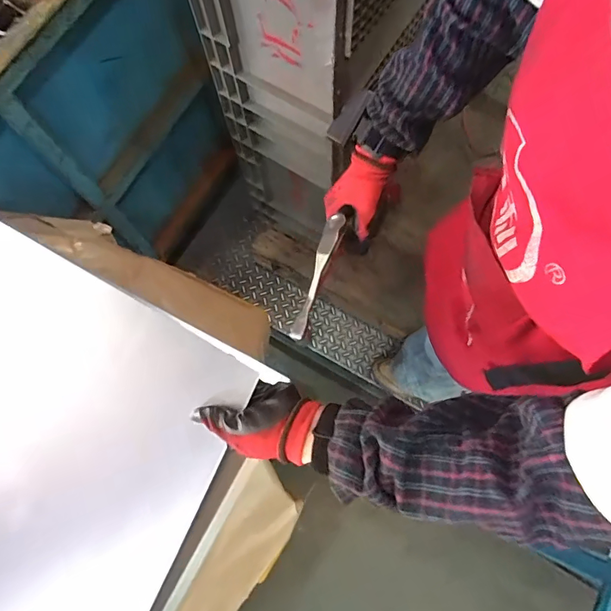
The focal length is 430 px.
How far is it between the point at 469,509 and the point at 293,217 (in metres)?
0.904

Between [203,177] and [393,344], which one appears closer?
[393,344]

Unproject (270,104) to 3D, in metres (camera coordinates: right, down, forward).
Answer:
(-0.061, -0.356, 0.770)

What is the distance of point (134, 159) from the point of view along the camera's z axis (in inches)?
51.23

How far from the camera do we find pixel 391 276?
121.2cm

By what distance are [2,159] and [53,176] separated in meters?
0.144

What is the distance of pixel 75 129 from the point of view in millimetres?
1075

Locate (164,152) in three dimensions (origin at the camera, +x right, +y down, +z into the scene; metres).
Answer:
(-0.451, -0.489, 1.388)

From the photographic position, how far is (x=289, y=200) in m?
1.105

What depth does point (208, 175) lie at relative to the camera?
1.597 m

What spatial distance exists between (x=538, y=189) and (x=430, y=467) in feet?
0.733

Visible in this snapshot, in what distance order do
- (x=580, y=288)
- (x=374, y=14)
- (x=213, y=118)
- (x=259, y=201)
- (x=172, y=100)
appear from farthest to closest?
(x=213, y=118) → (x=172, y=100) → (x=259, y=201) → (x=374, y=14) → (x=580, y=288)

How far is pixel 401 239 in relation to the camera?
1447mm

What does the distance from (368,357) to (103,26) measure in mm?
1054

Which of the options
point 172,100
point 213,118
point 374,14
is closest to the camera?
point 374,14

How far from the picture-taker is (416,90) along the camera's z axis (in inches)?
18.28

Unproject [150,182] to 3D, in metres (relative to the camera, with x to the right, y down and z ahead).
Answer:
(-0.506, -0.399, 1.415)

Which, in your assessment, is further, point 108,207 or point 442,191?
point 442,191

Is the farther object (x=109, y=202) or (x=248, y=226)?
(x=248, y=226)

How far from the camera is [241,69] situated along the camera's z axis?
741 millimetres

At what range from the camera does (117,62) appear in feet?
3.615

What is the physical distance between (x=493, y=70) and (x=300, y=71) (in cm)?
31.9

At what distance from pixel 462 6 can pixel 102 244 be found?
813 millimetres
